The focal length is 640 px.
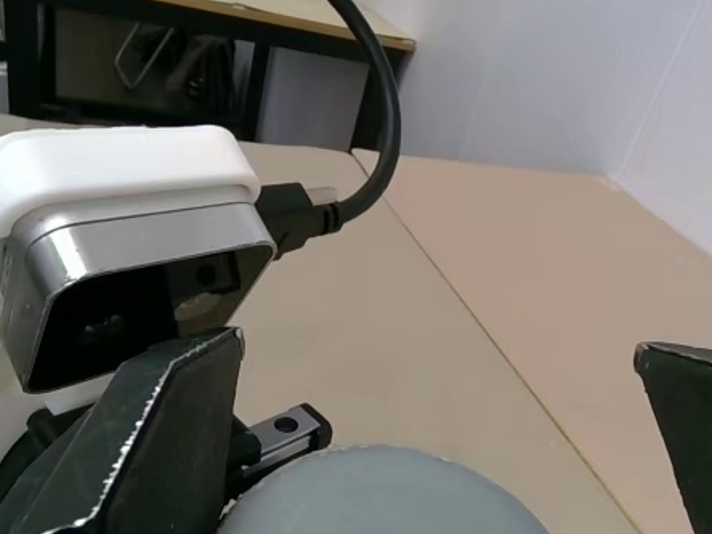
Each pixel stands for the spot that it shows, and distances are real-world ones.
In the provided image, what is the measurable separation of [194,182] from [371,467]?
63mm

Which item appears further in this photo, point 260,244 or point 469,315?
point 469,315

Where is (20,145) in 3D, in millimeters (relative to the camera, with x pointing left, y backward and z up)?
(53, -104, 19)

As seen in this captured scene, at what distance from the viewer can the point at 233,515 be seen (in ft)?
0.240

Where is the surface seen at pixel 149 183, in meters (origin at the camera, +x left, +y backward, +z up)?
(0.035, -0.111, 0.014)

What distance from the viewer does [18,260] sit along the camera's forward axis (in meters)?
0.105

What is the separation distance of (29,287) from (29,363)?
16 millimetres

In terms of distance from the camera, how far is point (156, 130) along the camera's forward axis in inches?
4.72

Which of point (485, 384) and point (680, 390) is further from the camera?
point (485, 384)

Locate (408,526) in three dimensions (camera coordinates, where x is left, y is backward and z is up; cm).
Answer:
(-0.6, -7.0, -2.9)

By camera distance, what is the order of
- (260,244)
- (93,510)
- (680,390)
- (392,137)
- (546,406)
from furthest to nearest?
1. (546,406)
2. (392,137)
3. (260,244)
4. (680,390)
5. (93,510)

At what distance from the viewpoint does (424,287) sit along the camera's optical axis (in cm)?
50.7

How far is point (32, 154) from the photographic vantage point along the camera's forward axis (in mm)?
104

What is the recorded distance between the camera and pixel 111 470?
2.41 inches

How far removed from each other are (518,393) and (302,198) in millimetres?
301

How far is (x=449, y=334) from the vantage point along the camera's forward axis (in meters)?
0.459

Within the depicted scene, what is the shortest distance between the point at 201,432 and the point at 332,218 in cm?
9.5

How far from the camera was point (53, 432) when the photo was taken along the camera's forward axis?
0.449ft

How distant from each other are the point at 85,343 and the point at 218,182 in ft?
0.122

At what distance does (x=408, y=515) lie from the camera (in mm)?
71

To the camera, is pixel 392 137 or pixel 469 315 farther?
pixel 469 315

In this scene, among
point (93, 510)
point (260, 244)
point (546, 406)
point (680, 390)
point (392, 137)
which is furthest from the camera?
point (546, 406)
